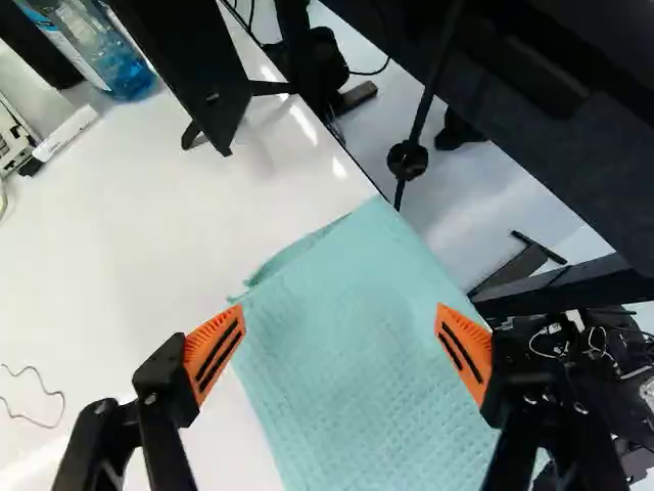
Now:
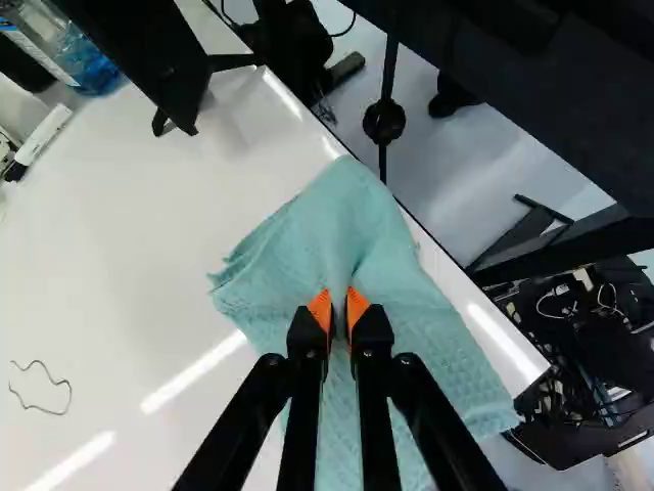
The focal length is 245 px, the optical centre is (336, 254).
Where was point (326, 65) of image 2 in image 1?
[340, 91]
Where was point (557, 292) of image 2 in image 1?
[549, 330]
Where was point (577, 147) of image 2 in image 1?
[593, 206]
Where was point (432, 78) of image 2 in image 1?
[440, 113]
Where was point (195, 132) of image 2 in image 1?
[229, 153]
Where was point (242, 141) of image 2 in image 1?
[270, 165]
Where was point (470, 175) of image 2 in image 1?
[470, 207]
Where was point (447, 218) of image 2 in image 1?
[445, 247]
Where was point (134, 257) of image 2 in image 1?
[148, 269]
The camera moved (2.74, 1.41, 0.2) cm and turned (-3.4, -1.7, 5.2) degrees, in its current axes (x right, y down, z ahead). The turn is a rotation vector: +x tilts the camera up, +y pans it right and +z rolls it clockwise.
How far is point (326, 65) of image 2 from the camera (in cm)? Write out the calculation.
Same point in image 1: (340, 91)
Lens distortion: small
With the camera's turn undone = (340, 91) rotated by (3.4, 1.7, -5.2) degrees = (331, 69)
Shift in x = 331 − 326 = 5 px, too small to triangulate
Depth ≈ 124.2 cm
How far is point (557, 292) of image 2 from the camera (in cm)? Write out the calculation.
Same point in image 1: (549, 330)
Lens distortion: small
With the camera's turn undone = (549, 330) rotated by (3.4, 1.7, -5.2) degrees = (564, 296)
Shift in x = 564 − 557 = 7 px, too small to triangulate
Depth ≈ 72.7 cm
